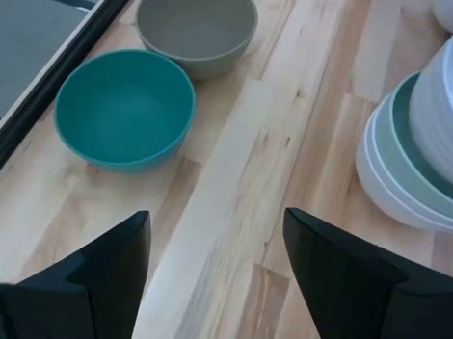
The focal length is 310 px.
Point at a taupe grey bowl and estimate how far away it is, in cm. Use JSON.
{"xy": [196, 25], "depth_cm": 43.3}
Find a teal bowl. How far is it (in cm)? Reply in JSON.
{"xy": [124, 98], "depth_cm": 39.2}
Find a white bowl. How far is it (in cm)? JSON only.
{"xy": [450, 113], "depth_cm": 21.5}
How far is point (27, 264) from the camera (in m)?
0.332
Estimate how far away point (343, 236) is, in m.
0.082
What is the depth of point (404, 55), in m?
0.445
